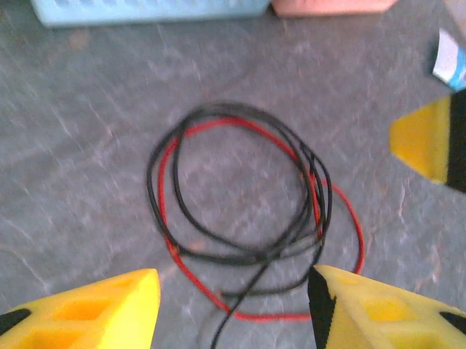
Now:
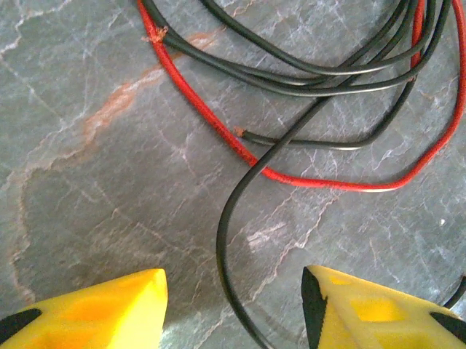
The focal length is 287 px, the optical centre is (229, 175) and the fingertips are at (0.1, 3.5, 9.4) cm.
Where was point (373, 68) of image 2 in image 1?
[297, 240]
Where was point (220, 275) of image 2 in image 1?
out of view
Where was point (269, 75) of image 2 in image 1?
[233, 257]
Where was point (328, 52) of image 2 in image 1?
[267, 236]
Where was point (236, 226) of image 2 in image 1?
out of view
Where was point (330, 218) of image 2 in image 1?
[283, 340]
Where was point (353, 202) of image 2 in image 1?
[297, 328]
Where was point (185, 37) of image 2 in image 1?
[187, 246]
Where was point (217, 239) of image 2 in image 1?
out of view
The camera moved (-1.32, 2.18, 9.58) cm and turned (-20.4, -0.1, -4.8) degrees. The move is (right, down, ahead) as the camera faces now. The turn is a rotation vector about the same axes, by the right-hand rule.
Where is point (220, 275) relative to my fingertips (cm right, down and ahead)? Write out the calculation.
Same point in image 1: out of view, so can't triangulate
Depth ≈ 9.0 cm
Right of the camera = (x − centre x) × depth / focal length = (220 − 229) × 9.0 / 287 = -0.3 cm
Down from the camera = (y − centre y) × depth / focal length = (275 − 175) × 9.0 / 287 = 3.1 cm
Offset = (right, down, depth) − fingertips = (-0.3, 3.1, 9.0) − (0.1, 3.5, 9.4) = (-0.4, -0.4, -0.4) cm
Between the fingers? yes
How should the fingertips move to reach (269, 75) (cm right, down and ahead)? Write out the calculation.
Same point in image 1: (233, 257)
Lens distortion: small
Without the rotation = (233, 257) rotated by (20.4, 0.1, 4.8) degrees = (231, 153)
Disparity in y = 153 − 75 = 78 px
Pixels from centre = 153 − 175 = -22 px
Depth = (focal length × move down − pixels from centre × move ahead) / disparity = (287 × 2.18 − (-22) × 9.58) / 78 = (625.66 − (-210.76)) / 78 = 836.42 / 78 = 10.7 cm
Right of the camera = (x − centre x) × depth / focal length = (269 − 229) × 10.7 / 287 = 1.5 cm
Down from the camera = (y − centre y) × depth / focal length = (75 − 175) × 10.7 / 287 = -3.7 cm
Offset = (right, down, depth) − fingertips = (1.5, -3.7, 10.7) − (0.1, 3.5, 9.4) = (1.4, -7.2, 1.3) cm
Between the fingers? no
